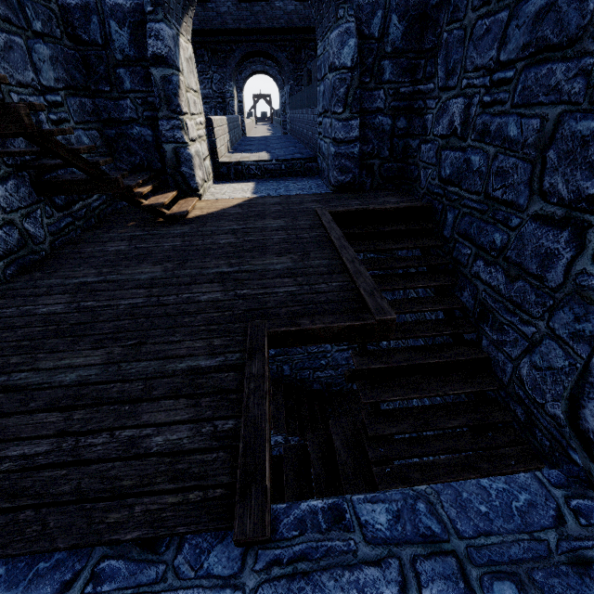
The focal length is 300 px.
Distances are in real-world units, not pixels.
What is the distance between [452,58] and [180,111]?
4.57 metres

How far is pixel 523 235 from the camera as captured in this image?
3.52 metres

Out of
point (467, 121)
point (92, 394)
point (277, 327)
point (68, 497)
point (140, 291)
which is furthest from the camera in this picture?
point (467, 121)

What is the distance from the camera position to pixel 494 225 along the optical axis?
3982mm

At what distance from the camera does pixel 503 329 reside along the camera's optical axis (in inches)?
156

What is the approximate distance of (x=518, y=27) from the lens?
3.37 m

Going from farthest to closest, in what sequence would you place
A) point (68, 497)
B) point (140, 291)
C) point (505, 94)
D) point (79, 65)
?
point (79, 65), point (505, 94), point (140, 291), point (68, 497)

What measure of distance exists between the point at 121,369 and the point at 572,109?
460cm

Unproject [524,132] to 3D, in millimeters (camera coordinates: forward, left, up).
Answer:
(3398, -2607, 1885)

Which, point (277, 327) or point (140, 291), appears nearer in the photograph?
point (277, 327)

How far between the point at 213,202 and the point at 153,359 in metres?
4.59

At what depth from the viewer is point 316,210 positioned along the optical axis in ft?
17.0

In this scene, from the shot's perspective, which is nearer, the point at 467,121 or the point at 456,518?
the point at 456,518

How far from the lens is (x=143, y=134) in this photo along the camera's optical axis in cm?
564

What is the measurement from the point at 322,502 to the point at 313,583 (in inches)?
11.2

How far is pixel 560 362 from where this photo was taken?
10.5 ft

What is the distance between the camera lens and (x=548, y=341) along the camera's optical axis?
130 inches

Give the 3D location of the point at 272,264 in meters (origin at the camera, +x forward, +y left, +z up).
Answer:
(3.47, 0.29, 0.37)

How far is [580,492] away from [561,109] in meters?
3.46

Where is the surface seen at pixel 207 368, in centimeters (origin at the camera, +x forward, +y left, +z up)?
(209, 63, -50)

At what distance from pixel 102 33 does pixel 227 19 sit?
38.5ft

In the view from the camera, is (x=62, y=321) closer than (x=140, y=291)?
Yes

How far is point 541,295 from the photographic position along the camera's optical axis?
3350 mm
